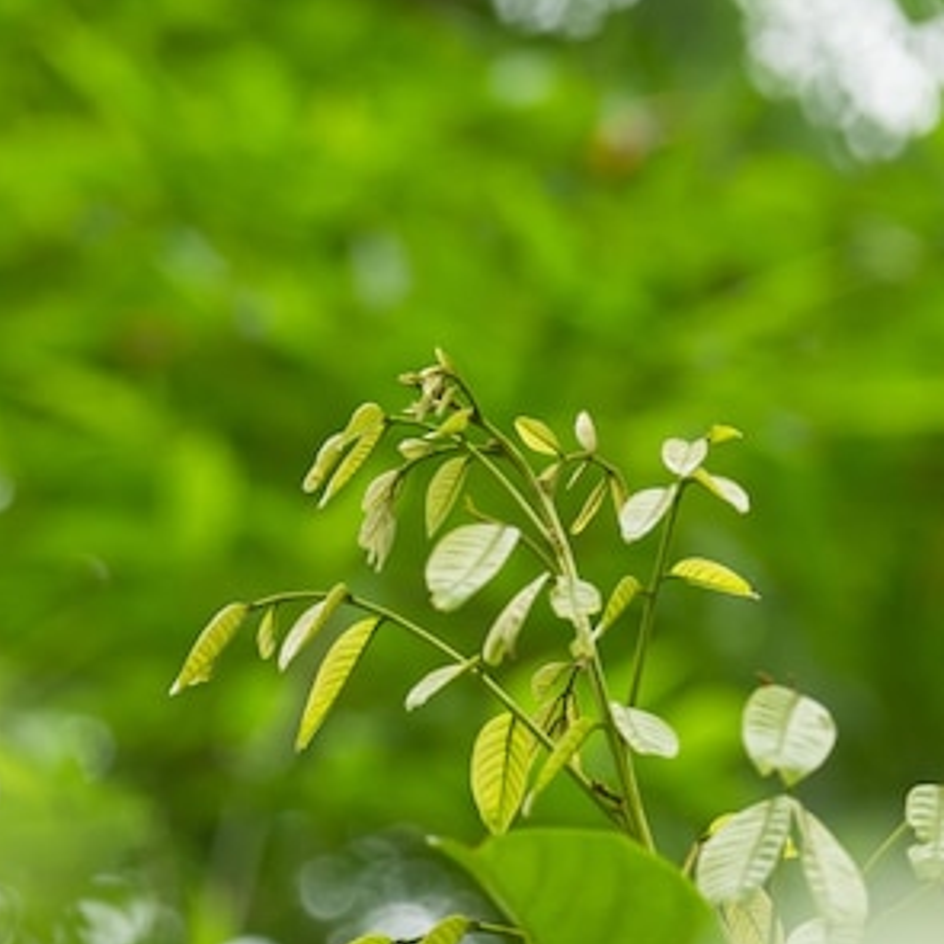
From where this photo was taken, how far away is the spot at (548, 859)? 0.749 metres
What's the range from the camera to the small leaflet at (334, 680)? 0.860 metres
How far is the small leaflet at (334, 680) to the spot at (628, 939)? 0.121 metres
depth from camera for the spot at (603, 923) 0.756 metres
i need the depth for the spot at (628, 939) 0.758 metres
